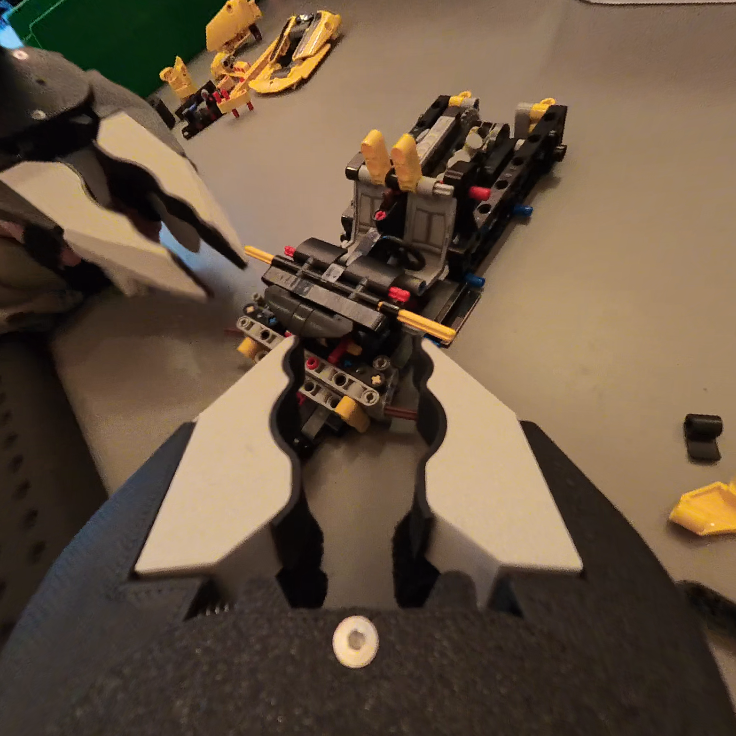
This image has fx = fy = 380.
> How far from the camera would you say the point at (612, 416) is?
roughly 142 millimeters
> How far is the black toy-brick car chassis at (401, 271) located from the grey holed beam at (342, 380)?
roughly 51 millimeters
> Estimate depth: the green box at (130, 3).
roughly 427 millimeters
